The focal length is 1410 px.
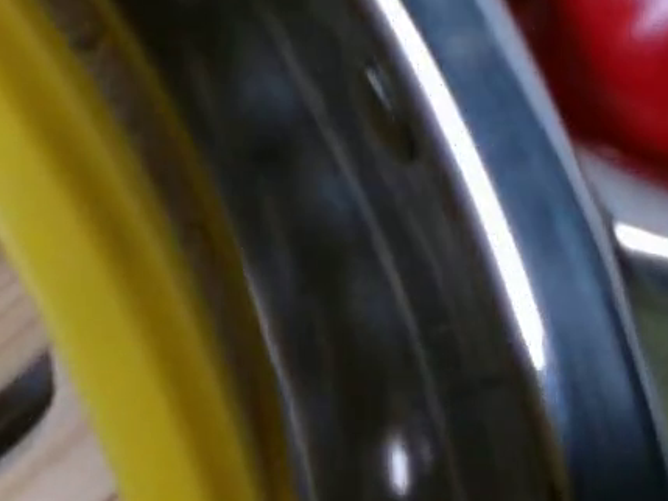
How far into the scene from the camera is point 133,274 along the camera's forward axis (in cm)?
7.9

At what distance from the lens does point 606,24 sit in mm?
102

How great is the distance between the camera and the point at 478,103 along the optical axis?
0.091 meters

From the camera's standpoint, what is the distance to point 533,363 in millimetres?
95

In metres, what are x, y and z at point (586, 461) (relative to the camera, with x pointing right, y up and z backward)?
(0.017, -0.014, -0.097)

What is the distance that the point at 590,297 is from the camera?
94 millimetres

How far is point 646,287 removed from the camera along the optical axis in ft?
0.318

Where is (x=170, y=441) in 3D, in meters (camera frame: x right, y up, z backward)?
(-0.009, -0.011, -0.080)

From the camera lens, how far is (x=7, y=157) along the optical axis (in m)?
0.076

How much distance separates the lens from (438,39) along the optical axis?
9.1cm

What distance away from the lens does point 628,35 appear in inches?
4.00
